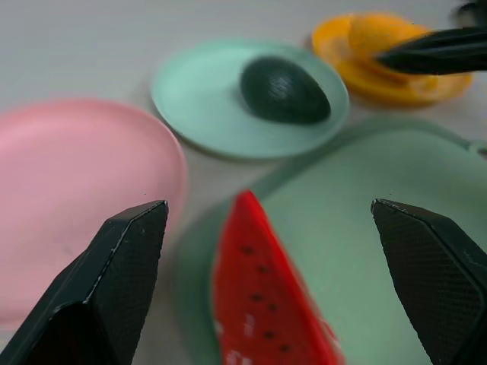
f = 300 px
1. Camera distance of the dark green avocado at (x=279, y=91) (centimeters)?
approx. 27.7 cm
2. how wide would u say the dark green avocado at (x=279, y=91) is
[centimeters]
approx. 8.2 cm
